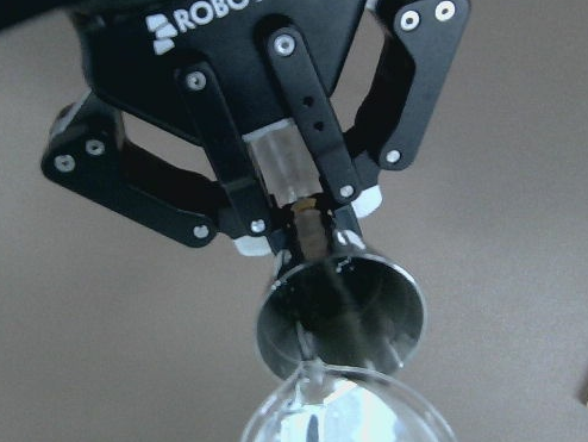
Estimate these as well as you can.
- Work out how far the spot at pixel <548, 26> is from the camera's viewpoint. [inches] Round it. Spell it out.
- Thirteen inches
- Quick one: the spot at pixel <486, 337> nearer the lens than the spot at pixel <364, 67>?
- No
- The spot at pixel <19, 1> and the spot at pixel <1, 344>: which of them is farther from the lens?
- The spot at pixel <1, 344>
